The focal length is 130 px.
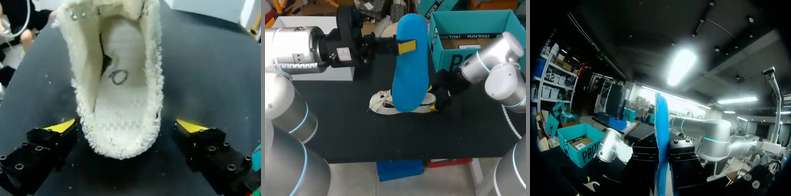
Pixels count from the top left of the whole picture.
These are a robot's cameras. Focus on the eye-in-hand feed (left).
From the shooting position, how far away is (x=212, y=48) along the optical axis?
211 millimetres

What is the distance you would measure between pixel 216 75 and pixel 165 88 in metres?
0.096

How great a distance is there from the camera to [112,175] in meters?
0.111

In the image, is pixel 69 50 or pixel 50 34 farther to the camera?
pixel 50 34

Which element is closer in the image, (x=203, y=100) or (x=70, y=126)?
(x=70, y=126)

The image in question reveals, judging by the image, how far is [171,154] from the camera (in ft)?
0.400

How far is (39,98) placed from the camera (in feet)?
0.496

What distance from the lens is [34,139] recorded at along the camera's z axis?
6.6 cm

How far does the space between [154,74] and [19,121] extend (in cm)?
18.3

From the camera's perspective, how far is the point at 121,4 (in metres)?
0.138

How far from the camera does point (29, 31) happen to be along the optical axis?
0.766m

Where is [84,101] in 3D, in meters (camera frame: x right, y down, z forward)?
(-0.036, 0.003, 0.099)

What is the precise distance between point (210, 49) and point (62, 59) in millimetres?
273

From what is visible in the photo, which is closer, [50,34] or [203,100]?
[203,100]

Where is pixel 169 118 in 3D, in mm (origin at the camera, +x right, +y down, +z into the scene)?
(43, 24, 142)

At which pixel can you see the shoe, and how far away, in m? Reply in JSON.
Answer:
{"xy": [114, 73], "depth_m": 0.154}

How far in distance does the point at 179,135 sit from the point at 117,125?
5.7 centimetres

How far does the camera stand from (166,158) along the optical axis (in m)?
0.120
